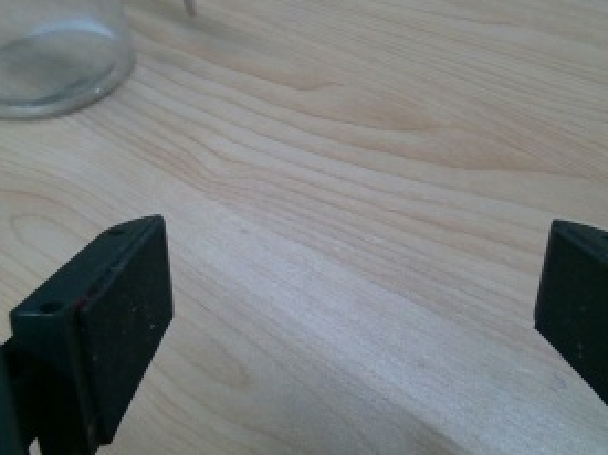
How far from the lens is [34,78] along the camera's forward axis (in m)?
0.186

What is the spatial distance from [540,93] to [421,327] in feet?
0.438

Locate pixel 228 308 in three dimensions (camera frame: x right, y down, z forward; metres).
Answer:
(-0.023, 0.024, 0.146)

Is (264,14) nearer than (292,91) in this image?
No

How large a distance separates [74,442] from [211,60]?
194mm

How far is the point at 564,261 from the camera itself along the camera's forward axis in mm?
88

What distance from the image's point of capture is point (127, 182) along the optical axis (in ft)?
0.586

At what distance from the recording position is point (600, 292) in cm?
7.9

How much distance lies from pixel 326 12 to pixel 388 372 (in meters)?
0.198

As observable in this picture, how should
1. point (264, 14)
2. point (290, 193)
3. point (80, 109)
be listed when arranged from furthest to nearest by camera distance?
point (264, 14), point (80, 109), point (290, 193)

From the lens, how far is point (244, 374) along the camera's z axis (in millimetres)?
134

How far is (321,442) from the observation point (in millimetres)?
122

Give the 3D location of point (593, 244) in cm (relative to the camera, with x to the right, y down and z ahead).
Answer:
(5.1, 0.3, 8.3)

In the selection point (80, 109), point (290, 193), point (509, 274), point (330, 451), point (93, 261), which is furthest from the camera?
point (80, 109)

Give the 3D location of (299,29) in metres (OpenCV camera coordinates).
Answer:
(-0.002, -0.101, 0.244)

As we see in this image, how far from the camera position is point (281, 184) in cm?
17.8

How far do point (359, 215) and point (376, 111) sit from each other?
0.058m

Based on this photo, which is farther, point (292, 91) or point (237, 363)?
point (292, 91)

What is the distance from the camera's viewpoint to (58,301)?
65mm

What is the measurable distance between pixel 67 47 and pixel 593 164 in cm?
20.7

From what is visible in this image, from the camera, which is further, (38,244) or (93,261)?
(38,244)

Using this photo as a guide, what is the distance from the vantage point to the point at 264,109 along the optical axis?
0.205 meters

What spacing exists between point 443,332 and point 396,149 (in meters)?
0.079
